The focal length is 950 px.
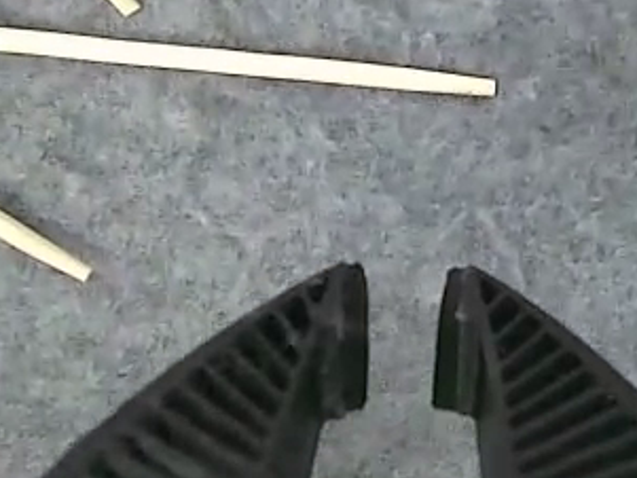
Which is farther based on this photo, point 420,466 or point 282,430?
point 420,466

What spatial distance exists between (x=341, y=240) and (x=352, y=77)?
4.2 cm

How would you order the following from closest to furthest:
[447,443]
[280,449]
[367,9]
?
[280,449] < [367,9] < [447,443]

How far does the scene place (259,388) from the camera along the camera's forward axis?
111 millimetres

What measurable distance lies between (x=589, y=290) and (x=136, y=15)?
0.133 metres

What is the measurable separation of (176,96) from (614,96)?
11.0 centimetres

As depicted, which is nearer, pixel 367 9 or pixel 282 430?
pixel 282 430

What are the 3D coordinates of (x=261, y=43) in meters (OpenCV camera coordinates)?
(-0.014, -0.048, 0.233)

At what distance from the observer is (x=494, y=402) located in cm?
10.8

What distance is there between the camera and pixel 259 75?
232 millimetres

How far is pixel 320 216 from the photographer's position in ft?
0.794

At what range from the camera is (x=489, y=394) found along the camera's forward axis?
110 mm

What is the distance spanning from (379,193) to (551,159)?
0.147 feet

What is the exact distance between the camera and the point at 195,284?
9.70 inches

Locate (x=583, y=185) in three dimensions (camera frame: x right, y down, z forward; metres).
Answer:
(0.068, -0.013, 0.240)

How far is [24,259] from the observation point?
24.6 centimetres

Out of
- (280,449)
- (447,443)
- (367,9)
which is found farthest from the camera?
(447,443)

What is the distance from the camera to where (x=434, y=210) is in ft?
0.792

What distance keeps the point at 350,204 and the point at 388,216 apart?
0.40 inches

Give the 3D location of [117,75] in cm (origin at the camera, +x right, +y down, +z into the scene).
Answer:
(-4.8, -4.0, 23.5)

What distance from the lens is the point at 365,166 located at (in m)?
0.239

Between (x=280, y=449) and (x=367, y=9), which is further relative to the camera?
(x=367, y=9)
